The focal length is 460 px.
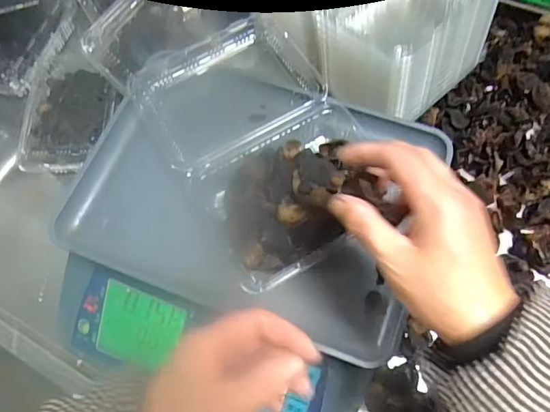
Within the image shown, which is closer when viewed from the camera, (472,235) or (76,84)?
(472,235)

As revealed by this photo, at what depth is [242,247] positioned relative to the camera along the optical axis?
0.404m

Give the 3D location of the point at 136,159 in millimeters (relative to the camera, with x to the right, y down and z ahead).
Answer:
(-141, -47, 469)

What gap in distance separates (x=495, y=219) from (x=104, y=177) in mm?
443

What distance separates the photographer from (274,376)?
27.1 cm

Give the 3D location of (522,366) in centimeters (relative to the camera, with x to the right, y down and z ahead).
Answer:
(12.2, 7.9, 22.8)

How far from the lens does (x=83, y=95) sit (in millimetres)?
595

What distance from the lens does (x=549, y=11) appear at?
59.1 centimetres

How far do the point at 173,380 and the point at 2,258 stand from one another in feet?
1.383

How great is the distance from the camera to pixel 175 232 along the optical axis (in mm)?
453

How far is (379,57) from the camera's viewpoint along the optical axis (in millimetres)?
488

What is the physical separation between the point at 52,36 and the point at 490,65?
0.583 m

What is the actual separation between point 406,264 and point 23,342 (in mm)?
432

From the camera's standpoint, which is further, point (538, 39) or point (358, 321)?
point (538, 39)

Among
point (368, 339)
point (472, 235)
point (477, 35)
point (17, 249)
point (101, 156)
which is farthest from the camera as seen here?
point (17, 249)

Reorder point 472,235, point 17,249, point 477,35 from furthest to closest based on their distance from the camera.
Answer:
point 17,249 → point 477,35 → point 472,235

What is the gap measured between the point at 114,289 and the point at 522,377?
0.365 metres

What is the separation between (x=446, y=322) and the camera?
254 millimetres

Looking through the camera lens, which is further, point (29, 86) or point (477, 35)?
point (29, 86)

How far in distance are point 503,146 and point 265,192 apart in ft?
1.079

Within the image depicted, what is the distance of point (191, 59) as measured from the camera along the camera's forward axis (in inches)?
19.29

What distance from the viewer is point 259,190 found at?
1.367ft

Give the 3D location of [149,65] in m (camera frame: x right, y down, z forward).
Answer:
(-0.130, -0.145, 0.480)
